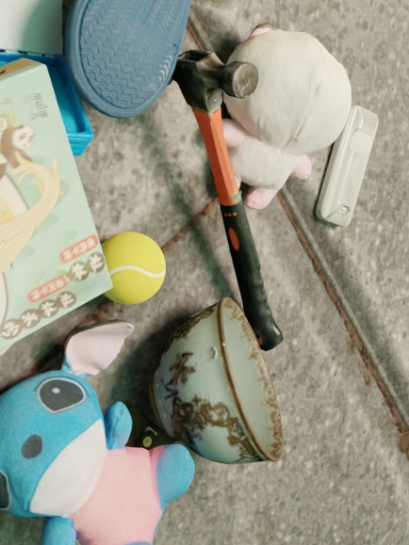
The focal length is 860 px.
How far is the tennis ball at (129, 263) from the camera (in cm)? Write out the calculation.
Edges: (132, 231), (132, 304)
Physical size across the line of sight ≈ 6.6 cm
Size in the image = 304 − 231 = 73 px
Distance = focal length × physical size ÷ size in the image = 860 × 6.6 ÷ 73 = 77.8 cm
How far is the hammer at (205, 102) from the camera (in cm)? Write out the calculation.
Edges: (187, 50), (277, 346)
Physical size across the line of sight ≈ 29.5 cm
Size in the image = √((277 − 187)² + (346 − 50)²) = 309 px
Distance = focal length × physical size ÷ size in the image = 860 × 29.5 ÷ 309 = 82.1 cm
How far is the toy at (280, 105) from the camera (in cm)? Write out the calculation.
Edges: (263, 23), (263, 208)
Physical size across the line of sight ≈ 18.2 cm
Size in the image = 208 − 23 = 185 px
Distance = focal length × physical size ÷ size in the image = 860 × 18.2 ÷ 185 = 84.6 cm
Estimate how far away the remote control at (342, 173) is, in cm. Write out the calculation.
Edges: (363, 107), (330, 224)
Physical size across the line of sight ≈ 13.5 cm
Size in the image = √((363 − 330)² + (224 − 107)²) = 122 px
Distance = focal length × physical size ÷ size in the image = 860 × 13.5 ÷ 122 = 95.2 cm
